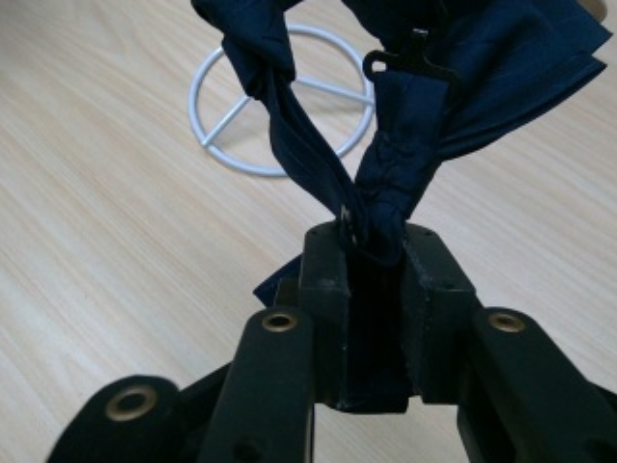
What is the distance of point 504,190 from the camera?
0.277 meters

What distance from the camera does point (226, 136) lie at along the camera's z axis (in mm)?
304

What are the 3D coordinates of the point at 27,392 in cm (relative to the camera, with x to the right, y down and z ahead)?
(-15.7, 9.1, 24.3)

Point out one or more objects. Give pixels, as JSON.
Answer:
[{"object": "bow tie", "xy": [490, 66]}]

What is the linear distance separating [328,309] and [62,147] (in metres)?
0.304

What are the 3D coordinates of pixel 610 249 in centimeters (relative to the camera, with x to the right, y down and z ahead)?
(19.3, 1.2, 25.7)

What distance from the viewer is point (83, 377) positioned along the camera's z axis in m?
0.244

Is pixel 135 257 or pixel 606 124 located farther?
pixel 606 124

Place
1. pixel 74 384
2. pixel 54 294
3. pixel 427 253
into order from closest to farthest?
pixel 427 253, pixel 74 384, pixel 54 294

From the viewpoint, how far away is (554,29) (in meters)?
0.081

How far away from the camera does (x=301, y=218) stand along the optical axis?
0.910 ft

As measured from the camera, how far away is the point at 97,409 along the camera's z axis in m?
0.056

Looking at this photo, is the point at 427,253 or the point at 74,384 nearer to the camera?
the point at 427,253

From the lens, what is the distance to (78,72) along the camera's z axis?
1.101 feet

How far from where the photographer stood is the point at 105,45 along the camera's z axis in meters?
0.347

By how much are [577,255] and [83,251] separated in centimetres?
31.5

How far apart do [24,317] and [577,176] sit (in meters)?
0.368

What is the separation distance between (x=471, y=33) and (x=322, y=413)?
204 mm
